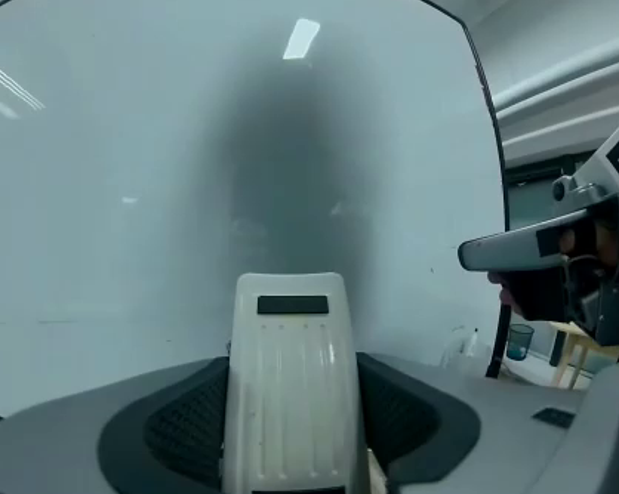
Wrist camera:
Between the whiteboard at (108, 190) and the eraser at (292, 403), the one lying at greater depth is the whiteboard.
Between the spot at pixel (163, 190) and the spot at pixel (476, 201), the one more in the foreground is the spot at pixel (163, 190).
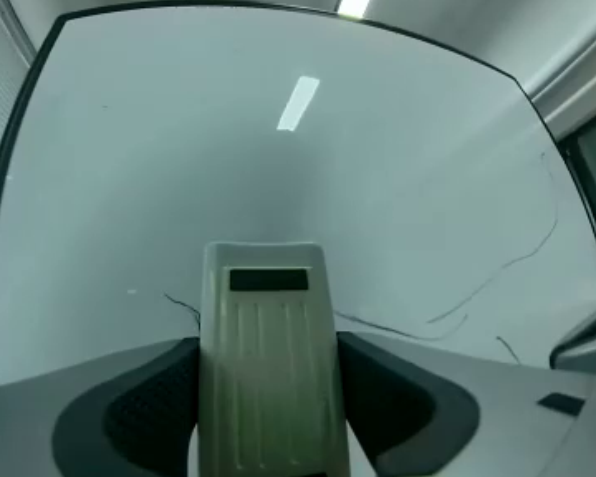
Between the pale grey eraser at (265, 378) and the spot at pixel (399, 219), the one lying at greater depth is the spot at pixel (399, 219).
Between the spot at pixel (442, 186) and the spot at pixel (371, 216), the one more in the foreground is the spot at pixel (371, 216).
